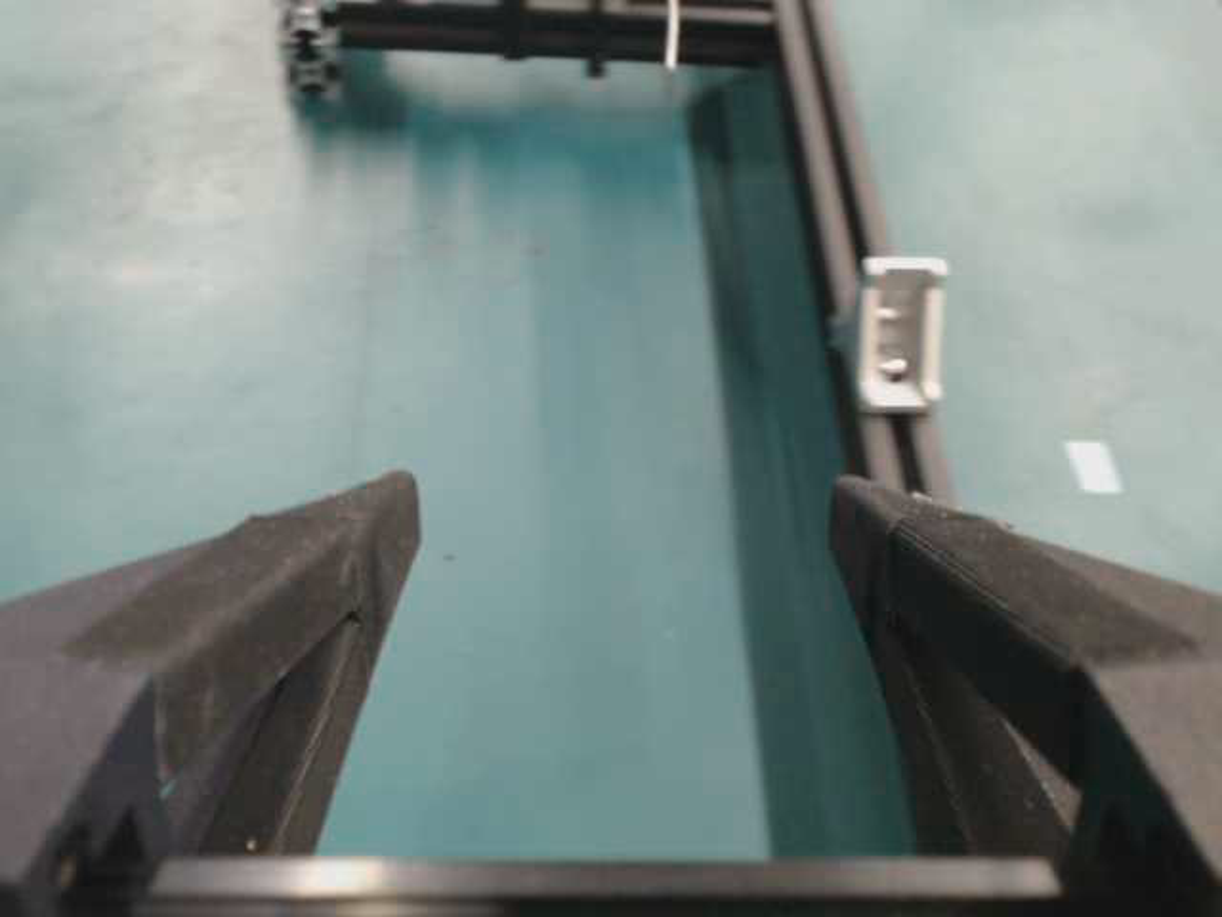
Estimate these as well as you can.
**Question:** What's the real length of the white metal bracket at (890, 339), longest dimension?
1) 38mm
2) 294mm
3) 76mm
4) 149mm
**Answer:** 1

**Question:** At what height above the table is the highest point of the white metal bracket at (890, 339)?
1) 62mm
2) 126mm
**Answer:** 1

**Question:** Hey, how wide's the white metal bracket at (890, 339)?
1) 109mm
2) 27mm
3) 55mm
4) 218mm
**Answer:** 2

